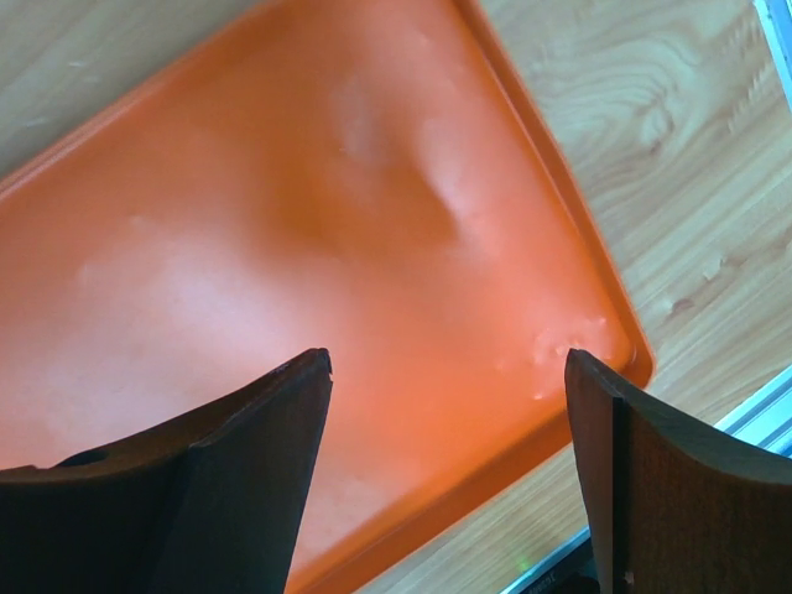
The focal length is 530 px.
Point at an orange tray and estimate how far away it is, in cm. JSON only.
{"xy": [313, 197], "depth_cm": 17.6}
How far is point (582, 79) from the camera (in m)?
0.18
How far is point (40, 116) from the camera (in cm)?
14.6
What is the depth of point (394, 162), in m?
0.18
